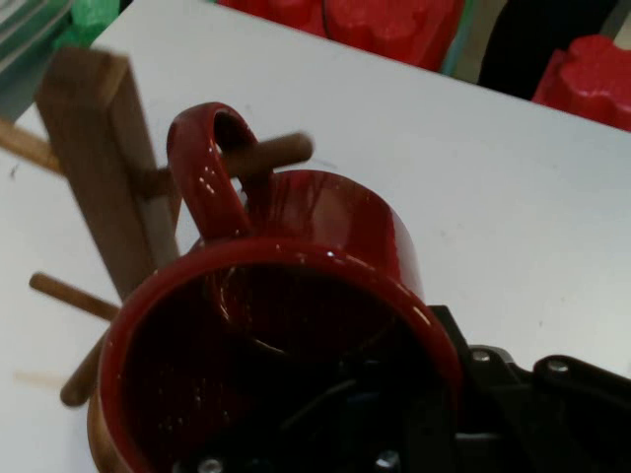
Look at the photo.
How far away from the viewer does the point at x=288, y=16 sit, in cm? 82.9 cm.
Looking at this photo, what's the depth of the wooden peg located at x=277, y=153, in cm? 17.7 cm.
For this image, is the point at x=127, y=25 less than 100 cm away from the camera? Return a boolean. True
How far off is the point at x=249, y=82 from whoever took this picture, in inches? 25.0 in.
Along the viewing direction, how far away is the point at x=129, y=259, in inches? 9.0 in.
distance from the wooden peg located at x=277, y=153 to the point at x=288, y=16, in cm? 70.9 cm.
